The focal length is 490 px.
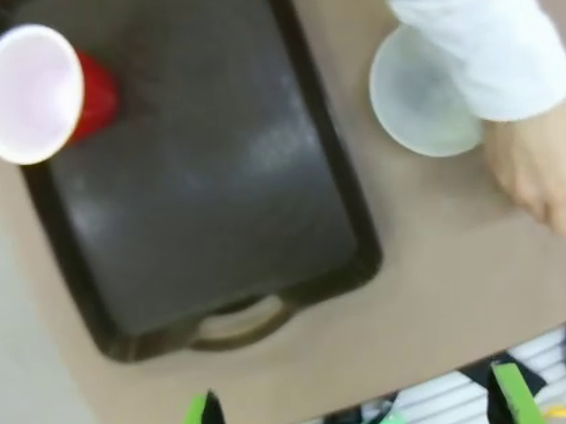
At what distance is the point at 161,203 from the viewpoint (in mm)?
432

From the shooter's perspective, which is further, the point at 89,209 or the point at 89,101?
the point at 89,209

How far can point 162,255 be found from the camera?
44.2cm

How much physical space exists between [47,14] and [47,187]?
0.161 m

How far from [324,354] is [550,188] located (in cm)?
27.2

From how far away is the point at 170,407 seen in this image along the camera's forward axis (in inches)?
18.72

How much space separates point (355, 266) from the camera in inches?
17.18

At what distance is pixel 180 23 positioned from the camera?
0.397 metres

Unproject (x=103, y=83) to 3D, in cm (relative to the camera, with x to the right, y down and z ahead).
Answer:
(-14.8, -10.4, 37.3)

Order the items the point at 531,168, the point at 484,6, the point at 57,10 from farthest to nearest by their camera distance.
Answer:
1. the point at 57,10
2. the point at 531,168
3. the point at 484,6

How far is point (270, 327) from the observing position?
454 millimetres

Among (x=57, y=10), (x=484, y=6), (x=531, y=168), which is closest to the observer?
(x=484, y=6)

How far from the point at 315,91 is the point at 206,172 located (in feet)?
0.388

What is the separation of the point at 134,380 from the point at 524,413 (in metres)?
0.435

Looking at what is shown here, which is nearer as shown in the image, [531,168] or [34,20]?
[531,168]

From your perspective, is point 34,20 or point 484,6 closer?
point 484,6

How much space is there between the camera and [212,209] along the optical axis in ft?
1.423

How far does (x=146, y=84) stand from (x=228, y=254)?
0.168m

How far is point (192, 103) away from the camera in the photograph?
41.1 cm

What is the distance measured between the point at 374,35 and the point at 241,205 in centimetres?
19.5

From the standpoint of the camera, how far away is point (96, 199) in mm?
431

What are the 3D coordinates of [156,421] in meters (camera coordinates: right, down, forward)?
(-0.138, 0.222, 0.479)

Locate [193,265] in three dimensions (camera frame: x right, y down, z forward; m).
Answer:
(-0.082, 0.049, 0.443)
